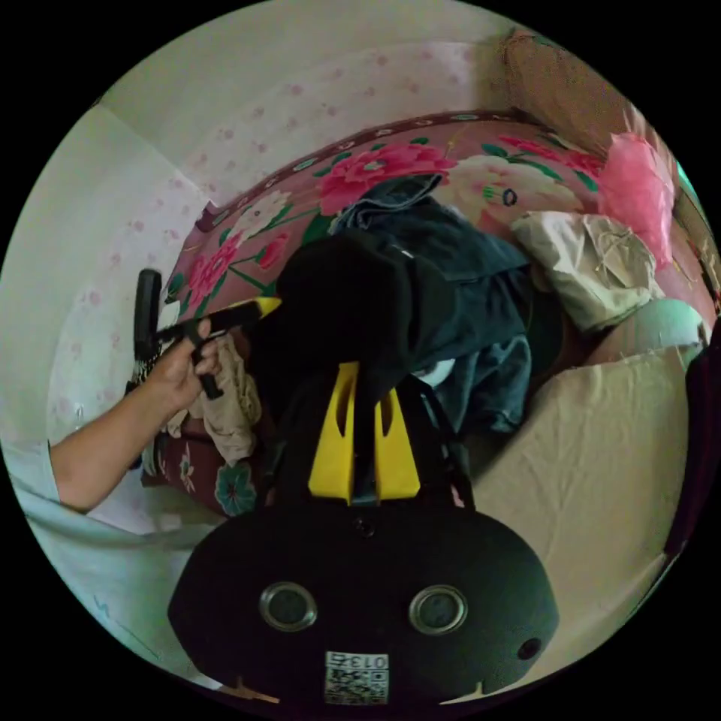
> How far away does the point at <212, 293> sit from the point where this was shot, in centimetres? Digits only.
67.7
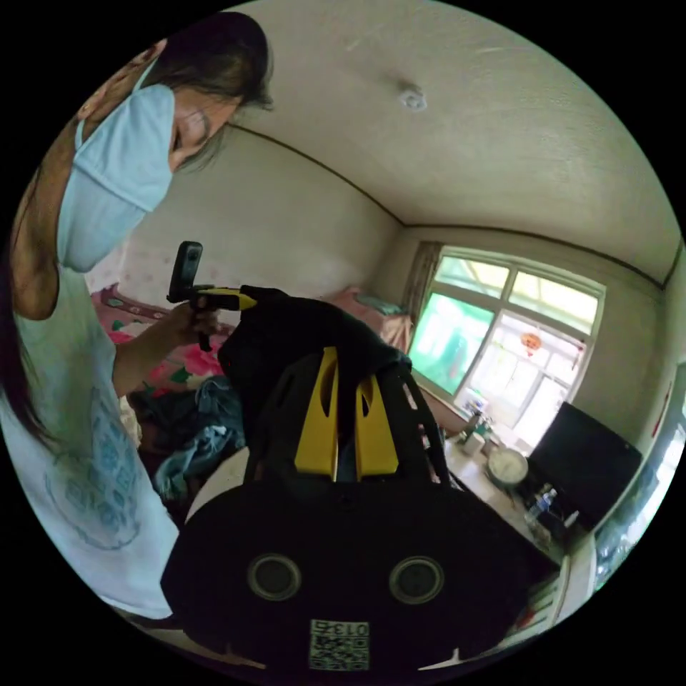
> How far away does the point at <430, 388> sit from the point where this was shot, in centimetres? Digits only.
213.5
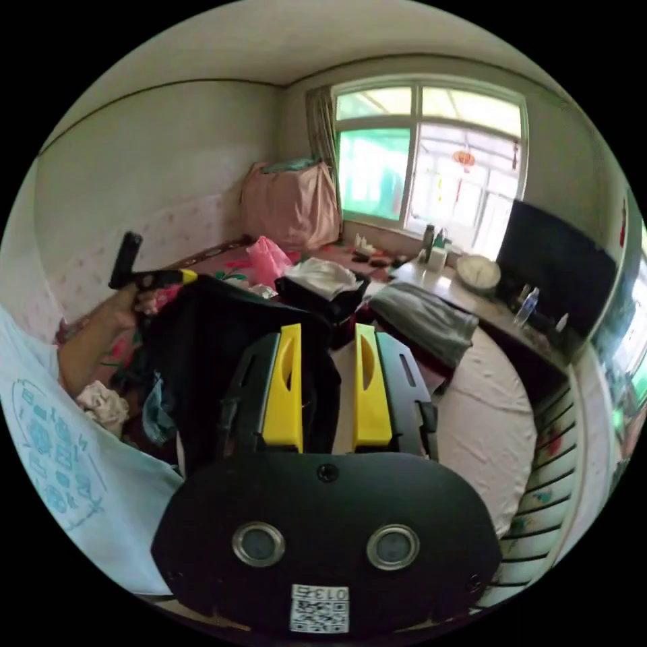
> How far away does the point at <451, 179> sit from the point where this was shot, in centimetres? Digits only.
122.7
